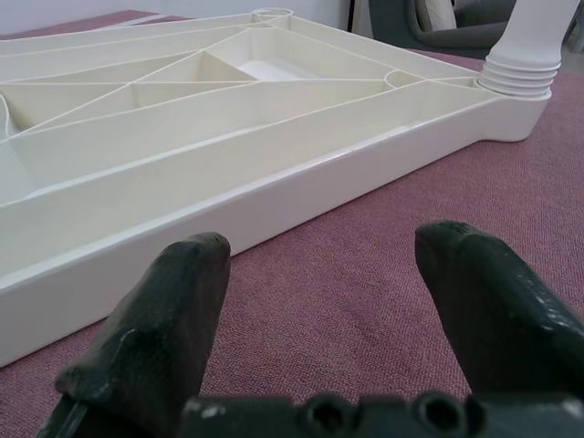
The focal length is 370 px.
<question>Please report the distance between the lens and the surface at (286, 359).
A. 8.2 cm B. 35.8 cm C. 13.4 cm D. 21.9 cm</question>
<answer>C</answer>
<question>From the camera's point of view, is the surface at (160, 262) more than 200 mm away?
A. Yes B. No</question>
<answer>B</answer>
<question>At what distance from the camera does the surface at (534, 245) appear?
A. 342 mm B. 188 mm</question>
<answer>B</answer>
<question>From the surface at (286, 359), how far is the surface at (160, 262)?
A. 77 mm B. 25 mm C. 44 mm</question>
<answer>A</answer>
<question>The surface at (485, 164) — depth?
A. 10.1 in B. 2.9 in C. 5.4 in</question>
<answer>A</answer>
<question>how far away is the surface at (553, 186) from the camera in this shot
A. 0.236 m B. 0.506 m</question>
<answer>A</answer>
